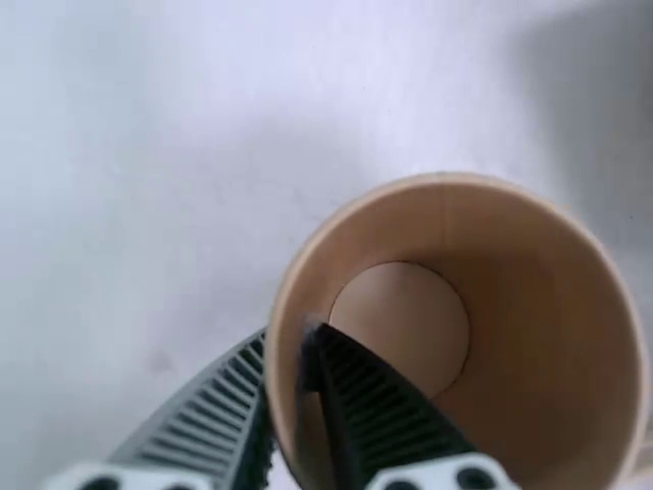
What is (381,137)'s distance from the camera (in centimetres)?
17.1

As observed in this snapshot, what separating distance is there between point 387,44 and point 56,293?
0.158m

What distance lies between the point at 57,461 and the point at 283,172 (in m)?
0.141

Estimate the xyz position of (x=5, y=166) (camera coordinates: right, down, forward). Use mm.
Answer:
(-128, -31, 184)

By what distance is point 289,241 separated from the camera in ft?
0.568

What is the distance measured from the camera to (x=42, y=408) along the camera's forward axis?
0.176 m

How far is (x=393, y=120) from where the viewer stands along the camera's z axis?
171mm

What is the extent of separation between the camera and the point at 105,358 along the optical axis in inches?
6.94

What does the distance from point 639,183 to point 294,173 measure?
0.121 metres

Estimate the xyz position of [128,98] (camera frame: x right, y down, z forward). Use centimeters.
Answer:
(-7.9, -5.8, 18.3)

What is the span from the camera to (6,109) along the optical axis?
0.186 metres

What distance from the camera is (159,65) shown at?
7.17 inches

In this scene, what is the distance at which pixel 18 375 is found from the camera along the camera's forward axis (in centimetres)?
17.8

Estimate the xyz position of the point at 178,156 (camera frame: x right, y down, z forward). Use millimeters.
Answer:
(-58, -34, 180)

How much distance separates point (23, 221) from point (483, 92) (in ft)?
0.599

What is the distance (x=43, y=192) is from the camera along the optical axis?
183 millimetres

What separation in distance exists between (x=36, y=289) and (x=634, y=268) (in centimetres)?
21.9
